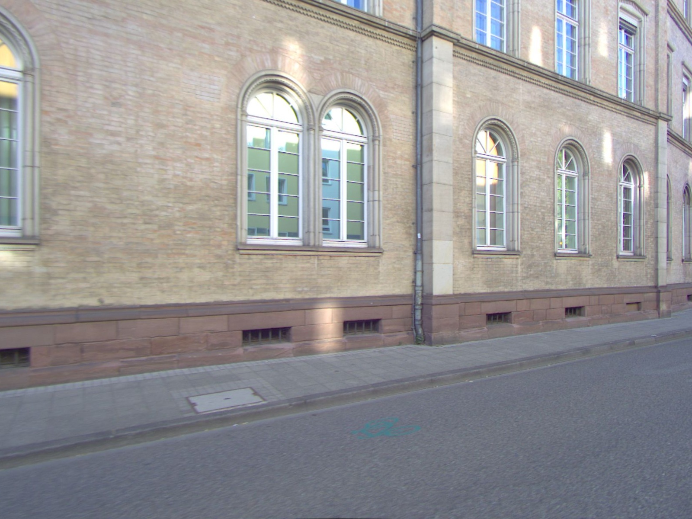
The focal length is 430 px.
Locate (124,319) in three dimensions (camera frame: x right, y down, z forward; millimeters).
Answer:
(-3035, 792, 5815)

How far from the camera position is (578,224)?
1132 cm

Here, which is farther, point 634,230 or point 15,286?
point 634,230

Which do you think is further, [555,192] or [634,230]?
[634,230]

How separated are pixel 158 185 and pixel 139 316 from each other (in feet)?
5.94

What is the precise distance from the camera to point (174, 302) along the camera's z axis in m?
6.17

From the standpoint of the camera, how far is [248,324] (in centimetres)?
699

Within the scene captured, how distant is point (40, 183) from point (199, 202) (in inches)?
77.7

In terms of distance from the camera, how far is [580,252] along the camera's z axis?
1114cm

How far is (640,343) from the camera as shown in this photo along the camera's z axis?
29.7ft

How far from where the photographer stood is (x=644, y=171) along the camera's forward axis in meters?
13.0

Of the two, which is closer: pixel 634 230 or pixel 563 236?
pixel 563 236

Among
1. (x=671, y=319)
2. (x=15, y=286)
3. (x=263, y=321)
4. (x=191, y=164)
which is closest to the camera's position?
(x=15, y=286)

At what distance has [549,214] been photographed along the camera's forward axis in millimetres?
10429

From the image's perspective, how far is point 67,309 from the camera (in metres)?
5.49

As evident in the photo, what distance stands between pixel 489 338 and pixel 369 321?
2455 millimetres

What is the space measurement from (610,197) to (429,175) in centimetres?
683

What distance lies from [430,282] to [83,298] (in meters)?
5.83

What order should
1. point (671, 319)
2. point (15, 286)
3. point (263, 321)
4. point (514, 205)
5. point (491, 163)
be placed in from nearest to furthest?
1. point (15, 286)
2. point (263, 321)
3. point (514, 205)
4. point (491, 163)
5. point (671, 319)

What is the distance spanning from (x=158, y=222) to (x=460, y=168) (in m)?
5.93

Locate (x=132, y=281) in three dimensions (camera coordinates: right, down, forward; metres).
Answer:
(-2.99, 0.29, 5.95)

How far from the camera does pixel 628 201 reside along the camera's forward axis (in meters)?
12.9

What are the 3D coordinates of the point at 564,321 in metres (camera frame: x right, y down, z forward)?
(5.40, 1.48, 10.56)
